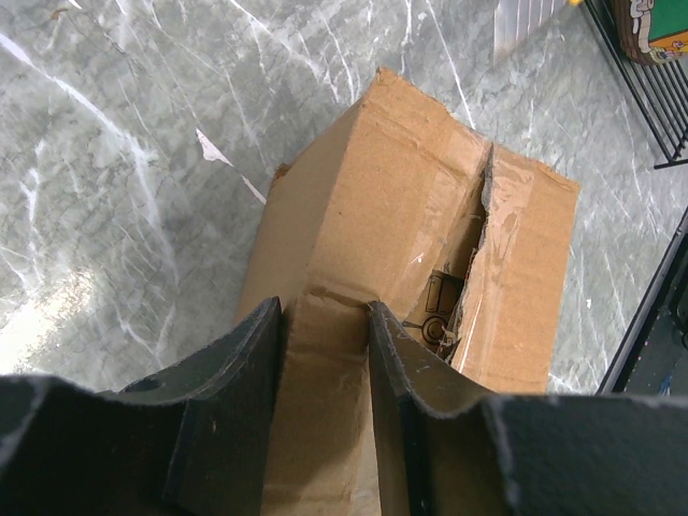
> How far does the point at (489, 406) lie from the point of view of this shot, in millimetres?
36 mm.
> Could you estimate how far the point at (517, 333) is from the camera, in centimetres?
17.2 cm.
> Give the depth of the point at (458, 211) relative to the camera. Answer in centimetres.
16.0 cm.
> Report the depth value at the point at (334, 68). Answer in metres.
0.291 m.
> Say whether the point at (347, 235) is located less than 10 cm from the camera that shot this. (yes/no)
No.
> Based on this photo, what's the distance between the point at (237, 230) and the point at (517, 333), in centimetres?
16.9 cm.
